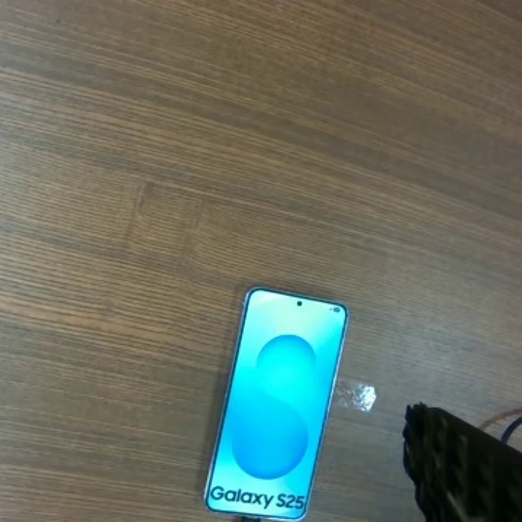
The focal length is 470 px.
### How far must I push the gripper forward so the fingertips line up with the phone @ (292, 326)? Answer in a sentence.
Counting only the direction the gripper points, the phone is ahead of the jaw tips by 0.182 meters.

### Test item: indicate whether the phone is located left or right of the gripper. Answer in a sentence.
The side of the gripper that the phone is on is the right.

